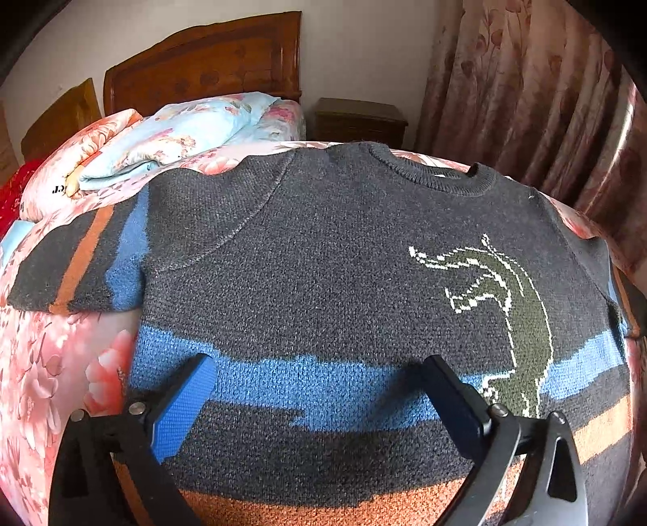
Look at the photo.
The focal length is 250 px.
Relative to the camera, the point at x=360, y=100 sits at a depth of 119.9 cm.
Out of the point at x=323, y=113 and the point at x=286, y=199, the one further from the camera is the point at x=323, y=113.
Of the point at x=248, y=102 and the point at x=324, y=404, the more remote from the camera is the point at x=248, y=102.
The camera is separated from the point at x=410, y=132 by 127.0 cm.
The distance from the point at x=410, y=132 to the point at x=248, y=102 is 98.5 cm.
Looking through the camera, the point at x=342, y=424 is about 9.1 cm away.
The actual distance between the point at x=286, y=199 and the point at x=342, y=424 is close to 14.5 cm.
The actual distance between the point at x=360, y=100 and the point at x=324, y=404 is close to 160.5 cm.
